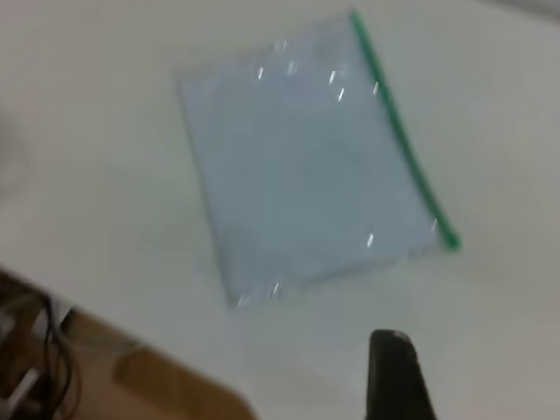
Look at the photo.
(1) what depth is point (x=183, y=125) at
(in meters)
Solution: Looks like 0.667 m.
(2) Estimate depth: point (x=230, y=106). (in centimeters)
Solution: Around 67.6 cm.
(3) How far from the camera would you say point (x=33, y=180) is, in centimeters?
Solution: It's 64.6 cm away.
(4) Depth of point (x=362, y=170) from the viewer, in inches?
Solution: The camera is 24.6 in from point (x=362, y=170).
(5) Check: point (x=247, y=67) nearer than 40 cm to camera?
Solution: nope
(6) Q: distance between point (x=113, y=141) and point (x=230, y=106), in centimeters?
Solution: Roughly 14.1 cm in a straight line.
